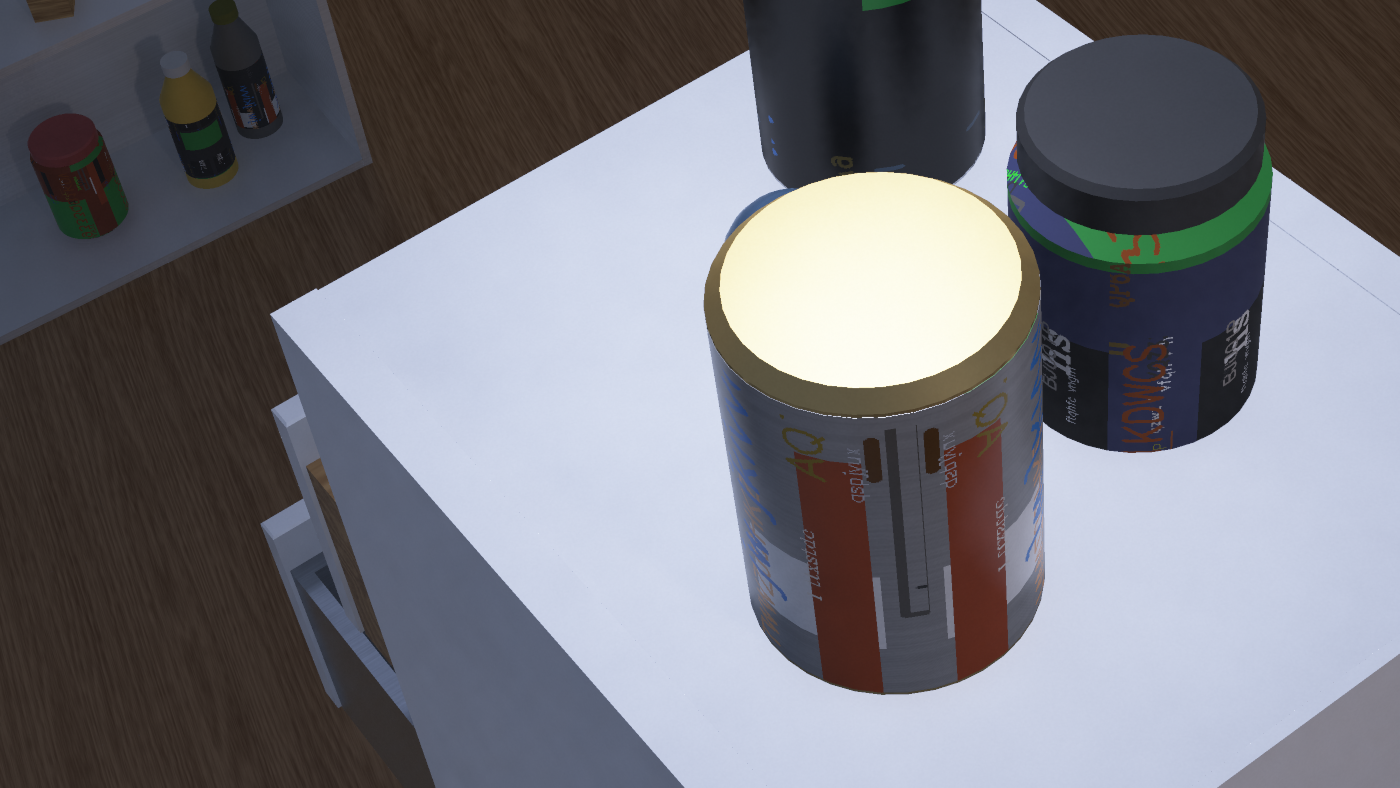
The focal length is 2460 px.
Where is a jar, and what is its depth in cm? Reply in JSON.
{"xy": [1144, 237], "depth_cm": 57.9}
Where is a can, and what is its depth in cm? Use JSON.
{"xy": [883, 427], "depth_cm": 51.8}
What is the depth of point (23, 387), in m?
2.576
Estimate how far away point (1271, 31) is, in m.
2.728
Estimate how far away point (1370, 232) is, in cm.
250.6
